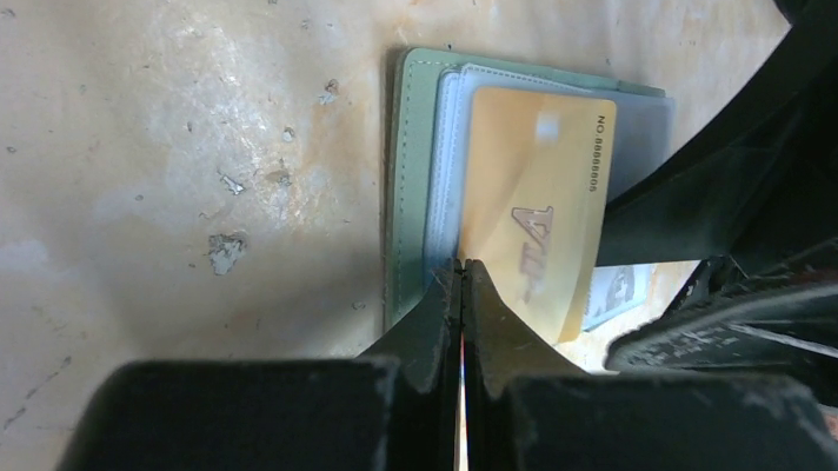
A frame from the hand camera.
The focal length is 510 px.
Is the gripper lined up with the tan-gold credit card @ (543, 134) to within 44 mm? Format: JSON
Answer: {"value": true}
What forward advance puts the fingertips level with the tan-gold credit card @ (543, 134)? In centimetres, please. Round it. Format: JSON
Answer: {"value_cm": 3}
